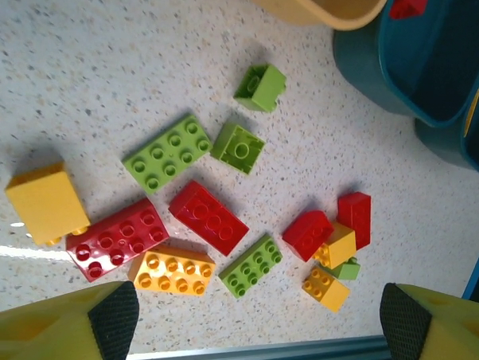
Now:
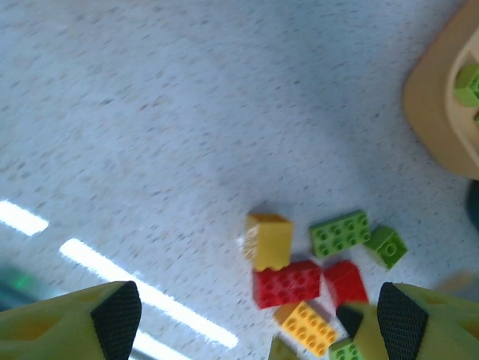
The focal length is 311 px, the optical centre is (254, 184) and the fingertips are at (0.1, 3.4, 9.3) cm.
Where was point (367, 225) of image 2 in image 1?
[200, 130]
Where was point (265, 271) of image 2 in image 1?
[69, 239]
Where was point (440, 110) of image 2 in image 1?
out of view
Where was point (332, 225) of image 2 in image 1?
[150, 146]
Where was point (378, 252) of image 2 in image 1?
[224, 160]
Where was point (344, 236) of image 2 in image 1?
[175, 154]
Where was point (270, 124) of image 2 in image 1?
out of view
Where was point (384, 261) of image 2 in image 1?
[237, 168]
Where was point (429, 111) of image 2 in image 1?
out of view
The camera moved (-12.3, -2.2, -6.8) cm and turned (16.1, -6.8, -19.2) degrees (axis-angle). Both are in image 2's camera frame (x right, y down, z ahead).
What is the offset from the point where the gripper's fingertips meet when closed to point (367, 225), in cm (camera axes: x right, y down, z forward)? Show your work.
Match in image 1: (200, 130)
Lens distortion: small
Without the rotation = (200, 130) rotated by (-16.1, 6.8, 19.2) degrees = (243, 208)
Shift in x = 243 - 367 = -124 px
Pixels from centre = 243 - 254 = -11 px
Depth = (focal length * move right - pixels from centre * move ahead) / shift = (311 * (-12.3) - (-11) * (-6.8)) / (-124) = (-3825.3 - 74.8) / (-124) = -3900.1 / (-124) = 31.5 cm
Right of the camera = (x - centre x) * depth / focal length = (367 - 254) * 31.5 / 311 = 11.4 cm
Down from the camera = (y - centre y) * depth / focal length = (225 - 184) * 31.5 / 311 = 4.2 cm
Offset = (right, down, depth) - fingertips = (11.4, 4.2, 31.5) - (0.1, 3.4, 9.3) = (11.3, 0.8, 22.2) cm
Between the fingers? no
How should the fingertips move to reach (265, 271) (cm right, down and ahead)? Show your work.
Match in image 1: (69, 239)
Lens distortion: small
Without the rotation = (69, 239) rotated by (-16.1, 6.8, 19.2) degrees = (84, 267)
Shift in x = 84 - 265 = -181 px
Pixels from centre = 84 - 254 = -170 px
Depth = (focal length * move right - pixels from centre * move ahead) / shift = (311 * (-12.3) - (-170) * (-6.8)) / (-181) = (-3825.3 - 1156) / (-181) = -4981.3 / (-181) = 27.5 cm
Right of the camera = (x - centre x) * depth / focal length = (265 - 254) * 27.5 / 311 = 1.0 cm
Down from the camera = (y - centre y) * depth / focal length = (271 - 184) * 27.5 / 311 = 7.7 cm
Offset = (right, down, depth) - fingertips = (1.0, 7.7, 27.5) - (0.1, 3.4, 9.3) = (0.9, 4.3, 18.2) cm
Between the fingers? no
